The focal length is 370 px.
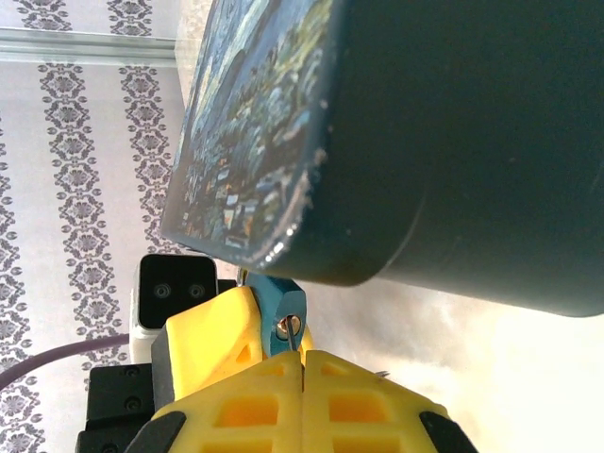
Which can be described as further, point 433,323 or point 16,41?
point 16,41

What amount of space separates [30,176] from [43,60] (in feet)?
0.711

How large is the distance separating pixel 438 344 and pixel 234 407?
13.9 cm

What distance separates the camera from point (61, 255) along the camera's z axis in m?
0.635

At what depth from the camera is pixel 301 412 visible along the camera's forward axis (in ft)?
0.208

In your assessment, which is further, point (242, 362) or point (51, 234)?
point (51, 234)

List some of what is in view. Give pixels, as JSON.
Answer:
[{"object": "box", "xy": [246, 124]}, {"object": "thin dark key", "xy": [293, 344]}]

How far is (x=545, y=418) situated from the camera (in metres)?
0.136

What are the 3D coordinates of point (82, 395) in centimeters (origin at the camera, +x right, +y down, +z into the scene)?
(-36.9, 27.8, 61.8)

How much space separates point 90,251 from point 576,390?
70.7 centimetres

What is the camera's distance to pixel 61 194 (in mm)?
650

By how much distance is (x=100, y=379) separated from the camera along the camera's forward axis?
15.4cm

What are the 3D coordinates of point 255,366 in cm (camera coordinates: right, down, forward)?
(-1.0, 3.0, 8.1)

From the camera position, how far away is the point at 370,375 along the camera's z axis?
7.7cm

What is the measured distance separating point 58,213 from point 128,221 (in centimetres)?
11.3

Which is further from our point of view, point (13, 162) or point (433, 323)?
point (13, 162)

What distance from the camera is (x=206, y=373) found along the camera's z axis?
11.0 centimetres

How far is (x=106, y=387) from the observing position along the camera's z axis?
0.500 ft
